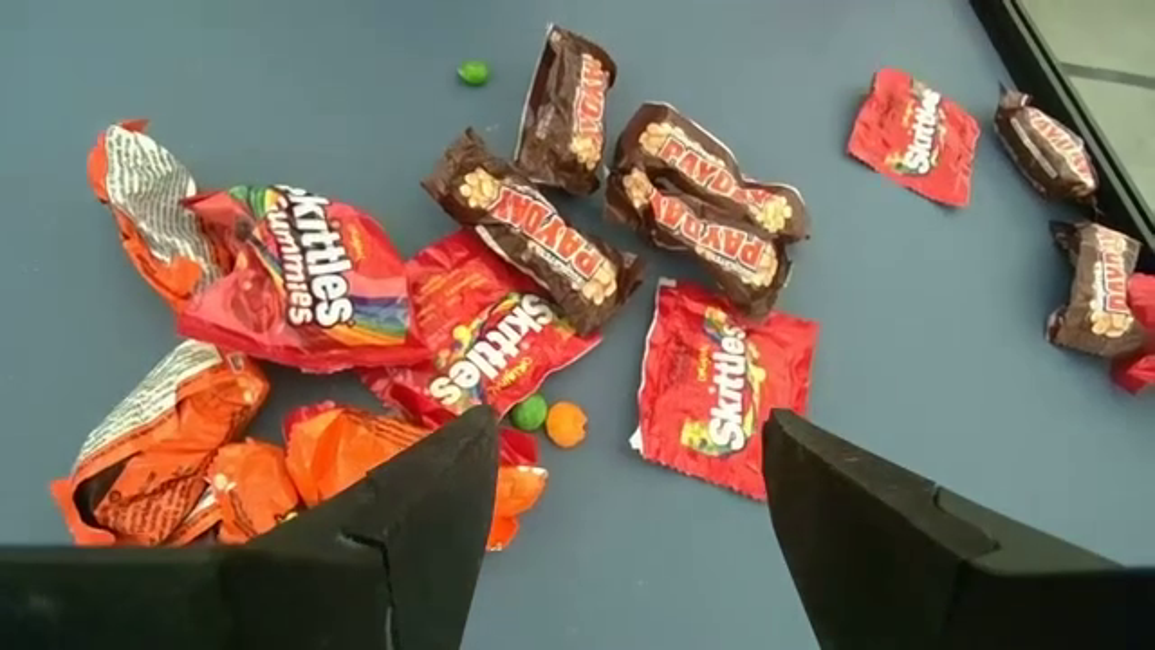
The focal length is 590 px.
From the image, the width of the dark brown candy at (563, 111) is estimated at 3.9 centimeters.
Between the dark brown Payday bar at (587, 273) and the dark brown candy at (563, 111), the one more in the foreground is the dark brown Payday bar.
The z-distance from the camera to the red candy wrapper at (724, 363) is 23.7 centimeters.
